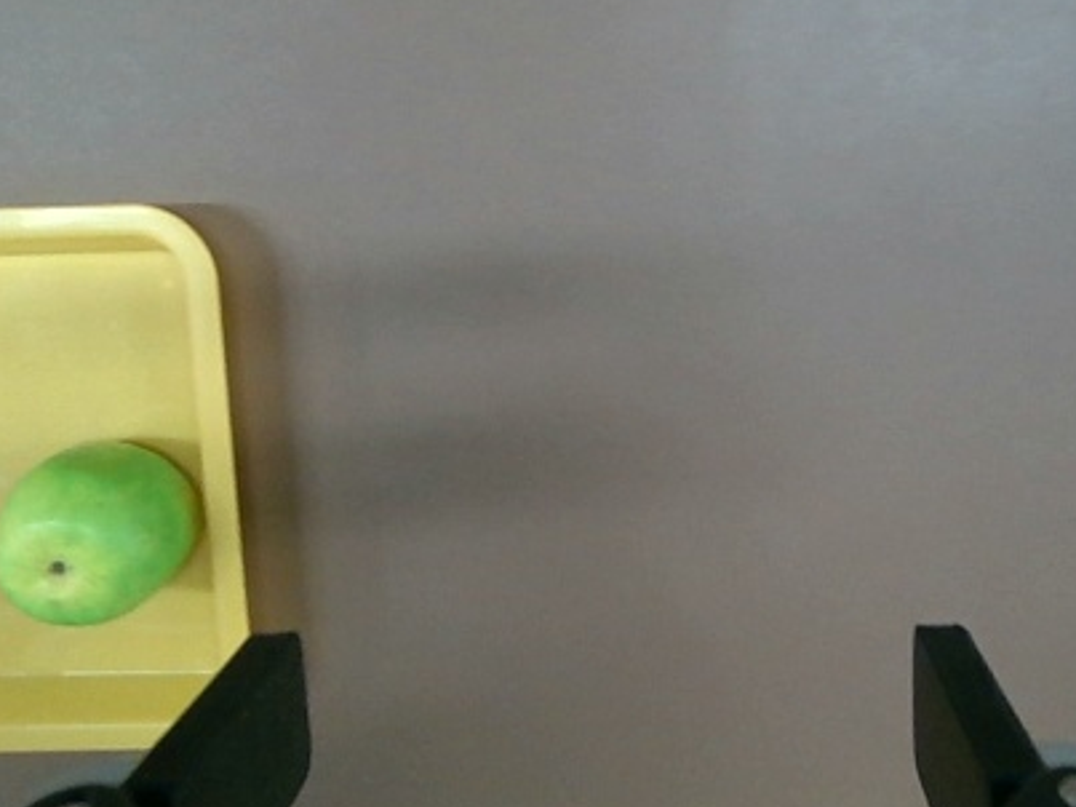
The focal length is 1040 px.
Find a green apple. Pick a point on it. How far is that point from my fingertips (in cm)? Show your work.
Where the fingertips would meet: at (611, 648), depth ~ 16.4 cm
Green apple: at (100, 522), depth ~ 43.9 cm
Forward = object depth - fingertip depth = 43.9 - 16.4 = 27.5 cm
Right of the fingertips ~ -23.7 cm
Down from the fingertips ~ 4.8 cm
Distance = sqrt(forward**2 + right**2 + down**2) = sqrt(27.5**2 + (-23.7)**2 + 4.8**2) = 36.6 cm
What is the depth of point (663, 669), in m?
0.51
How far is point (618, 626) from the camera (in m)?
0.51
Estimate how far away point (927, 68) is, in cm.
47.0
